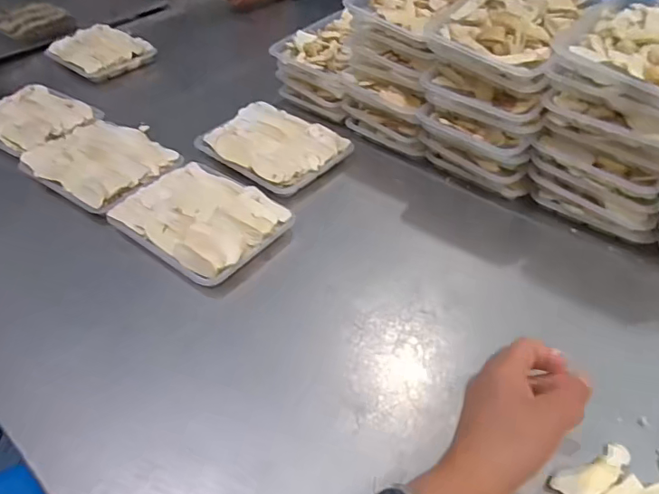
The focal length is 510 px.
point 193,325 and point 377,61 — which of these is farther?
point 377,61

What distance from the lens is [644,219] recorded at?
50.8 cm

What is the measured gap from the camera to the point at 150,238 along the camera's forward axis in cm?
54.8

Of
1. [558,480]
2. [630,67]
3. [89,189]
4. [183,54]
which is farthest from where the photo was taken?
[183,54]

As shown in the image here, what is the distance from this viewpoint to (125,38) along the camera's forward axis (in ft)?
3.154

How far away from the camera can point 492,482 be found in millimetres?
307

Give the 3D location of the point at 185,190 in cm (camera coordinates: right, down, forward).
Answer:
(-17.1, -6.7, 59.8)

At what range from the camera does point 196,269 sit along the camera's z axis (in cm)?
51.0

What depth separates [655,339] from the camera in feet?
1.516

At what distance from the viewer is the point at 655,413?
39.8 centimetres

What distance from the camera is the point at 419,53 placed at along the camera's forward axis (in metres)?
0.585

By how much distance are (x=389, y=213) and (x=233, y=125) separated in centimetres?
26.4

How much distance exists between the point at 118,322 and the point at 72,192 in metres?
0.206

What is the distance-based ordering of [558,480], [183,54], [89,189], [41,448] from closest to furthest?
[558,480]
[41,448]
[89,189]
[183,54]

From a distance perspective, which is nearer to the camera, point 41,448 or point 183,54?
point 41,448

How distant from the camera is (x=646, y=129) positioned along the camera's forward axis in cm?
46.6

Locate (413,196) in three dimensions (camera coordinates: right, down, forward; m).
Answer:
(0.102, -0.061, 0.615)

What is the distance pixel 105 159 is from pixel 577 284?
577 mm

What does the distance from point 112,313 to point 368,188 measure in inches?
12.78

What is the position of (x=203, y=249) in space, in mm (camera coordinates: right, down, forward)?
(-130, 2, 519)

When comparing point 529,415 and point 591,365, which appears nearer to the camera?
point 529,415

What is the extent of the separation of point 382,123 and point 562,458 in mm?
454

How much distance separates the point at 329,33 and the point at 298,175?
28.9cm
